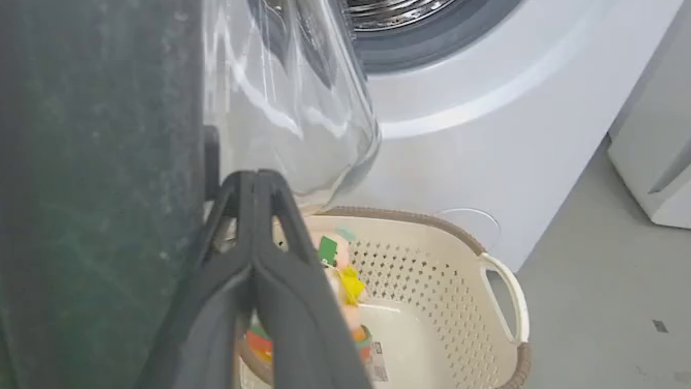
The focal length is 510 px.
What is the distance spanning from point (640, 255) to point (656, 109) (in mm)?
267

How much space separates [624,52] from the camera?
550 millimetres

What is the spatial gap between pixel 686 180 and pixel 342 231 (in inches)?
24.53

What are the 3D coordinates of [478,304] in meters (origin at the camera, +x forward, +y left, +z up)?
(0.624, -0.148, -0.126)

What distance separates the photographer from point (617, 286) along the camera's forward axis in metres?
0.85

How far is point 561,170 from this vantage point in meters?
0.66

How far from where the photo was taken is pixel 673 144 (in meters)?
0.93

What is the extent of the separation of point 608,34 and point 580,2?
43mm

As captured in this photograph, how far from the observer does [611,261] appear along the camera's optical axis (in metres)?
0.90

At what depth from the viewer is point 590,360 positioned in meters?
0.74

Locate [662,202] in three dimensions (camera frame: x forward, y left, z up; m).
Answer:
(0.948, -0.537, -0.011)

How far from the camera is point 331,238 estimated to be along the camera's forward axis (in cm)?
60.9

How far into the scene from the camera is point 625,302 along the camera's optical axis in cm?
83.3

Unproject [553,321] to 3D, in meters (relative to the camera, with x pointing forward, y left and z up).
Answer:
(0.775, -0.288, -0.177)

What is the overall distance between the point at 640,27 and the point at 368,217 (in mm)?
349

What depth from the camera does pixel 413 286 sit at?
0.71 metres
